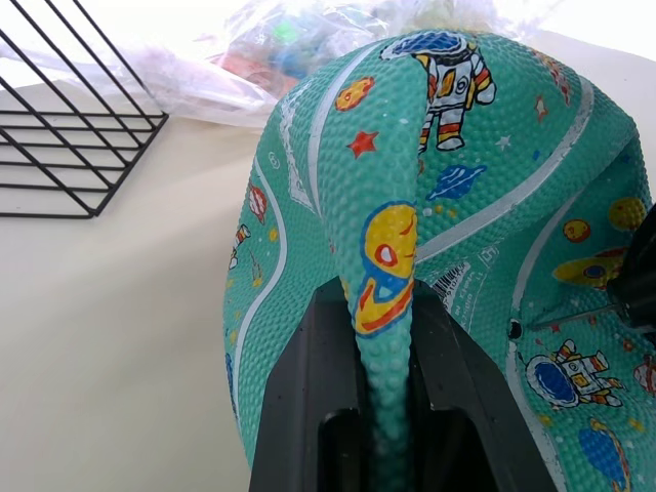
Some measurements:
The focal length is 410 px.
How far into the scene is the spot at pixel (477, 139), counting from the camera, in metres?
Approximately 0.096 metres.
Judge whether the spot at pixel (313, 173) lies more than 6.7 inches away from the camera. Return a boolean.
False
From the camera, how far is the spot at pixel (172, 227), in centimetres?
Approximately 29.4 centimetres.
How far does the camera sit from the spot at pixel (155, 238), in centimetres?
Approximately 28.6 centimetres.
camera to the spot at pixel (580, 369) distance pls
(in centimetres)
Approximately 13.7 centimetres.
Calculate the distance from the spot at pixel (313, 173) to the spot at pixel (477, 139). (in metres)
Approximately 0.044 metres.
